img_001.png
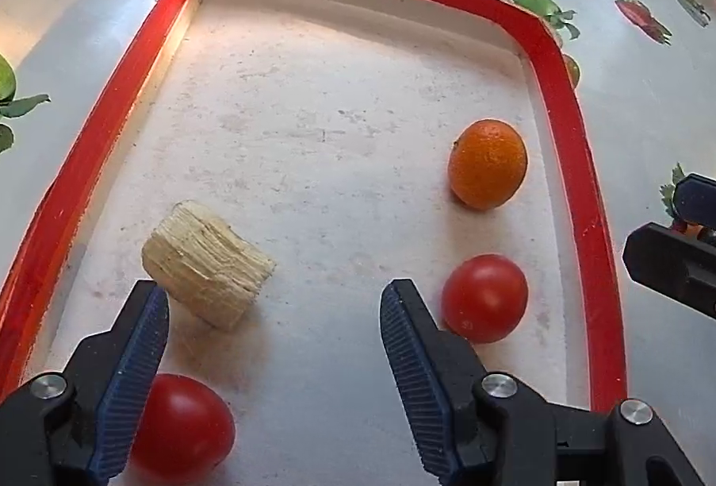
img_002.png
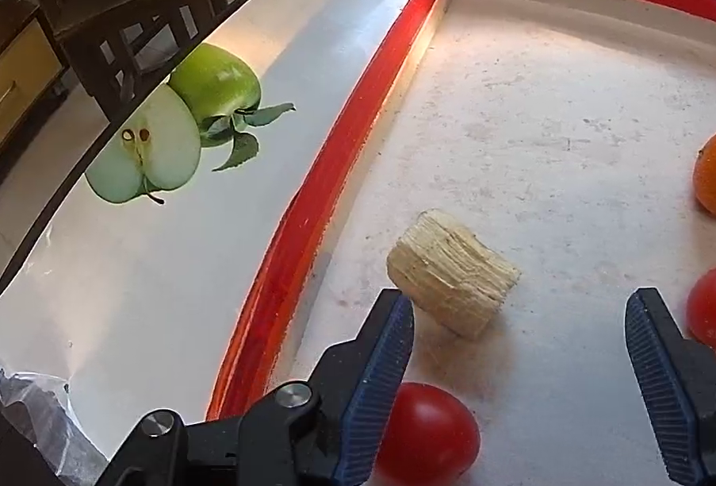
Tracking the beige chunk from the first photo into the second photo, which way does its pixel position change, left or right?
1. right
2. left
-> 1
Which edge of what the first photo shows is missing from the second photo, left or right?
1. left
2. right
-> 2
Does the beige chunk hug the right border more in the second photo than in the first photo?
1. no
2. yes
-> 2
